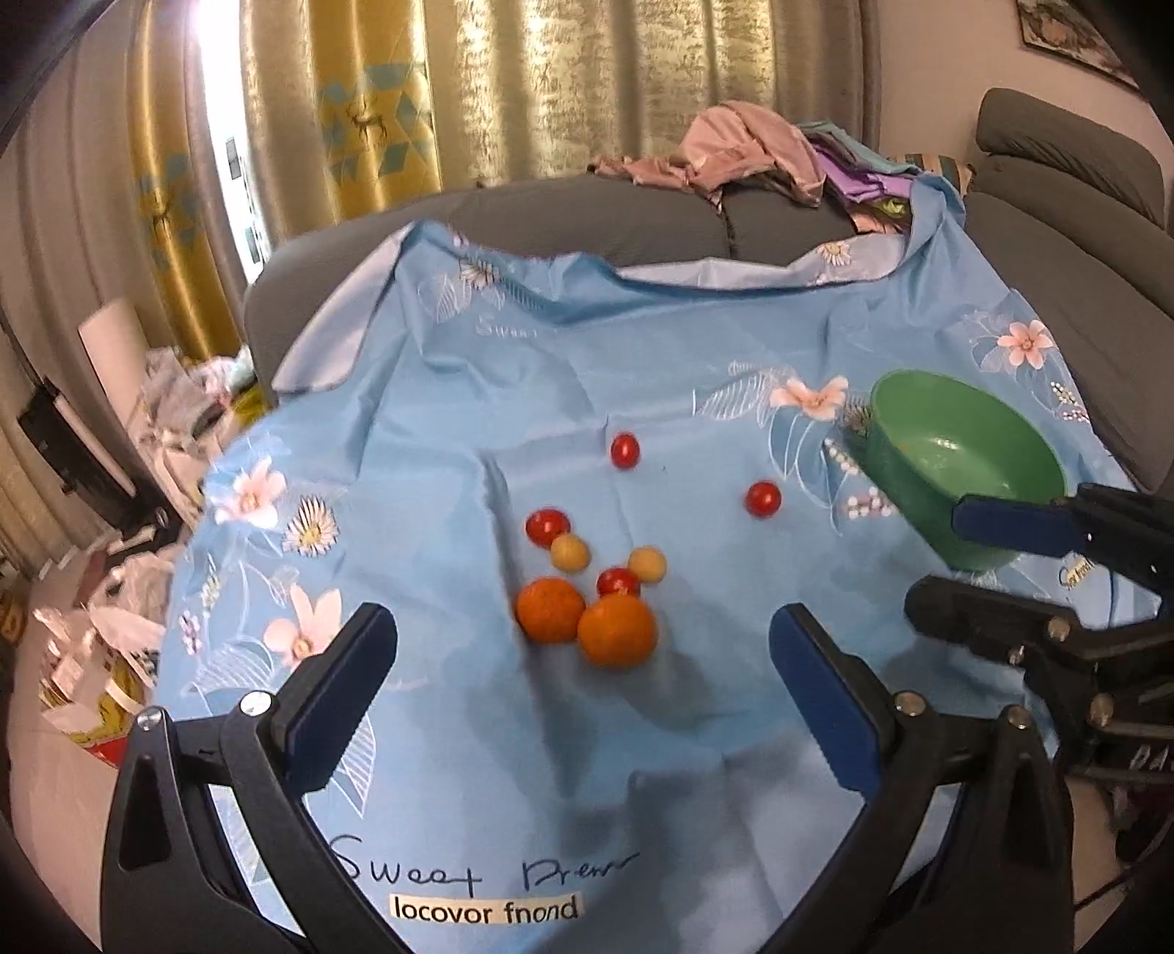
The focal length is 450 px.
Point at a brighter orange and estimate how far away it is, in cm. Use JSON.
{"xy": [617, 630], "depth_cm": 23.0}
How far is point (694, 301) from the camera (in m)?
0.628
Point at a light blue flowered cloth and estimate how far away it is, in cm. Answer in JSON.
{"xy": [515, 796], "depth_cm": 18.9}
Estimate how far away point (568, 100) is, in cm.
76.0
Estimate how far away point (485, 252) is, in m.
0.498
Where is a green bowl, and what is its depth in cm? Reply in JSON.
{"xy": [943, 442], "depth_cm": 35.0}
